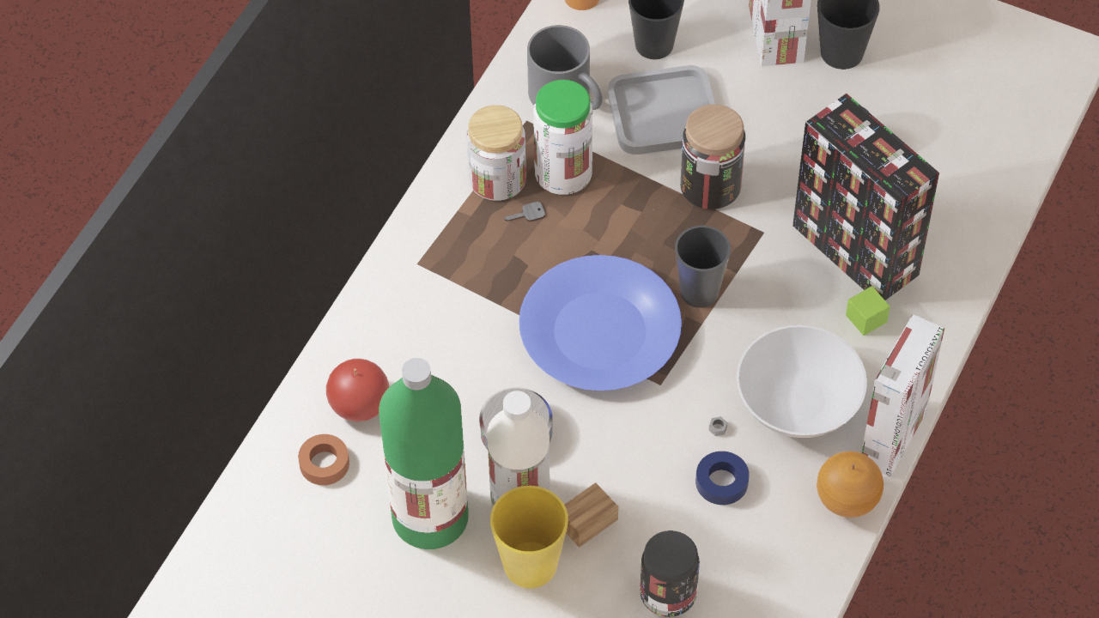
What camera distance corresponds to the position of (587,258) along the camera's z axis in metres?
3.09

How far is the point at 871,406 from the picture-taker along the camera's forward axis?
9.351 ft

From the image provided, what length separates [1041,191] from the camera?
10.402 feet

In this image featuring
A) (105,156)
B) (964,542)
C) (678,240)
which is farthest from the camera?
(105,156)

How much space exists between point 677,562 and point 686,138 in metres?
0.57

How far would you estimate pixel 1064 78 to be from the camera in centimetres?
327.0

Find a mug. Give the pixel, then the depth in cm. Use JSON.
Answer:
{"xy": [560, 60], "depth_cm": 327.1}

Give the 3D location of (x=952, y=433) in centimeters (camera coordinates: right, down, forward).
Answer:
(64.0, 19.8, 405.1)

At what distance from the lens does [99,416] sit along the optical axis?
3212 mm

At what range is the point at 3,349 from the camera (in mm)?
2920

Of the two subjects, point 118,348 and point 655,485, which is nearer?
point 655,485

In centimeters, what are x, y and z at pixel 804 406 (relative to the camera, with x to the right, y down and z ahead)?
(30.0, 11.4, 299.5)

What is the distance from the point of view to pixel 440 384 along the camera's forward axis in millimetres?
2705

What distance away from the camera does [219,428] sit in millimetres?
3612

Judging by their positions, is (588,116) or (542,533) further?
(588,116)

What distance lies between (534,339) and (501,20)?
1.60m

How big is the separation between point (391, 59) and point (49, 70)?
102.3 centimetres

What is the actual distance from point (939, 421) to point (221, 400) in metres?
1.19
